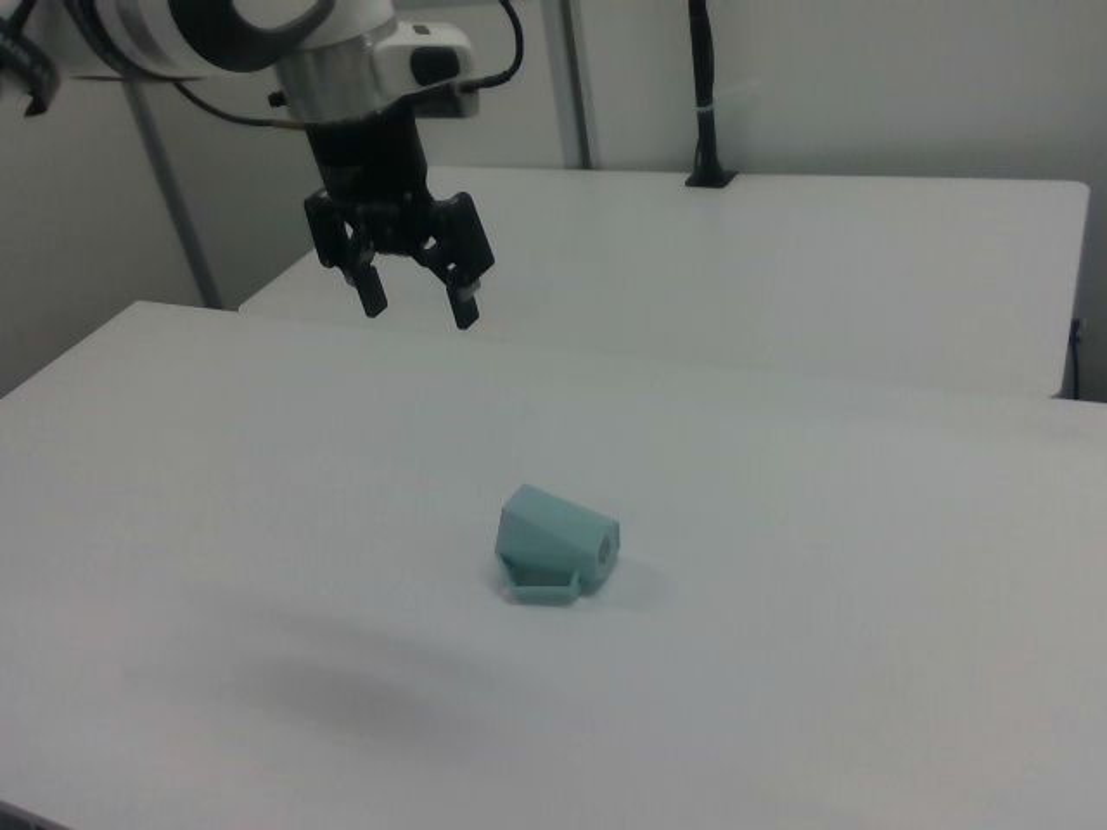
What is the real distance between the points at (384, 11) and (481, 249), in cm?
17.1
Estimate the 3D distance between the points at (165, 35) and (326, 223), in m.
0.23
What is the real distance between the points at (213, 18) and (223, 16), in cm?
0.6
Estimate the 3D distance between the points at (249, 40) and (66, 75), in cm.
13.4
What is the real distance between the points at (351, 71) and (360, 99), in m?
0.02
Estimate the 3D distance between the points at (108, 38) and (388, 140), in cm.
18.1
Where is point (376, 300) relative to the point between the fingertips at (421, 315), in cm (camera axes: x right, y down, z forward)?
-3.8, -1.4, 1.7
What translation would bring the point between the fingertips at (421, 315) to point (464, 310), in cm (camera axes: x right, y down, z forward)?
3.7, 0.0, -3.8
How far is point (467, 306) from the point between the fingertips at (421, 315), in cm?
5.8
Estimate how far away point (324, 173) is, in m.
0.73
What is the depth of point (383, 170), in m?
0.72
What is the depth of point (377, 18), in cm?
67.5
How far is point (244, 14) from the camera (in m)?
0.58
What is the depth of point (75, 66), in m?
0.64
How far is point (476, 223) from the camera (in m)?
0.74
